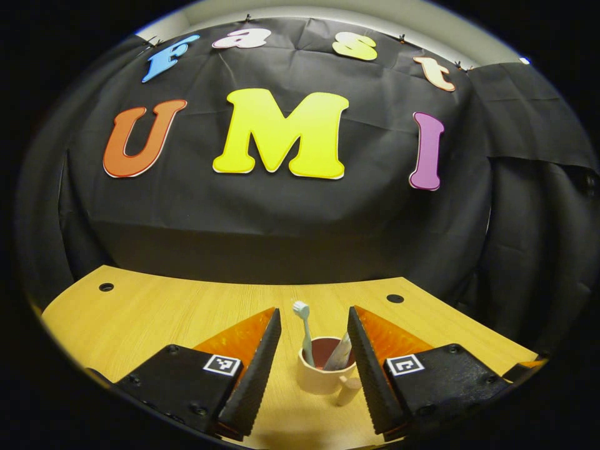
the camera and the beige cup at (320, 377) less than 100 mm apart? nope
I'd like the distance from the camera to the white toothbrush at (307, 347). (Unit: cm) 19.3 cm.
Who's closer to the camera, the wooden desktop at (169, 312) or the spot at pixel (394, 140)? Should be the wooden desktop at (169, 312).
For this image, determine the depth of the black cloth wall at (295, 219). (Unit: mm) Maybe 496 mm.
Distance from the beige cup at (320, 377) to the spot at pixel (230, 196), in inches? Around 17.8 in, point to point.
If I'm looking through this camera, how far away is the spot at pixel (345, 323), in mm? About 379 mm from the camera.
